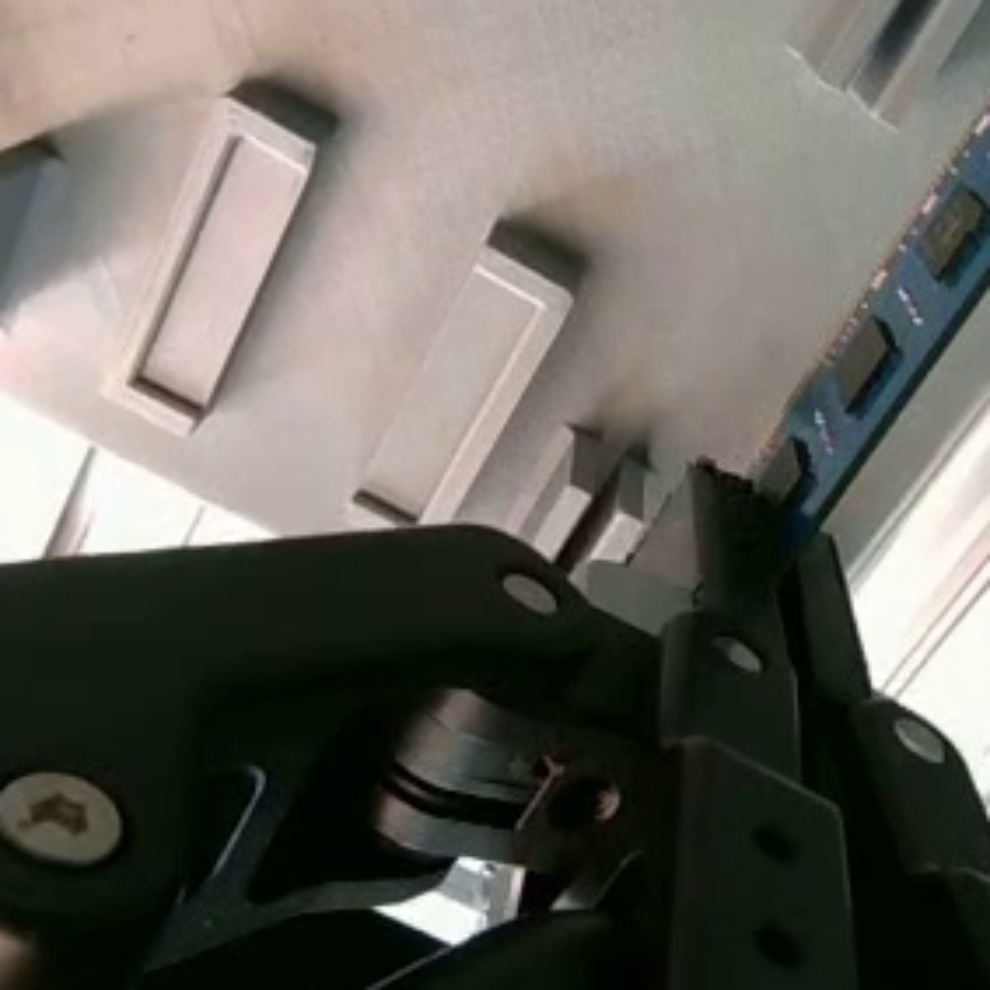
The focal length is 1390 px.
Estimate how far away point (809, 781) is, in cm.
12.9
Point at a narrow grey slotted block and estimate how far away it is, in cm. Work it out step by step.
Pixel: (246, 180)
Edges: (147, 413), (282, 98)
Span in pixels = √((282 - 147)² + (413 - 98)²) = 343 px
Physical span ≈ 5.9 cm
Distance = focal length × physical span / span in pixels = 1390 × 5.9 / 343 = 23.9 cm
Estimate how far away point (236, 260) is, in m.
0.234
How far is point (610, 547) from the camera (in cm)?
24.4
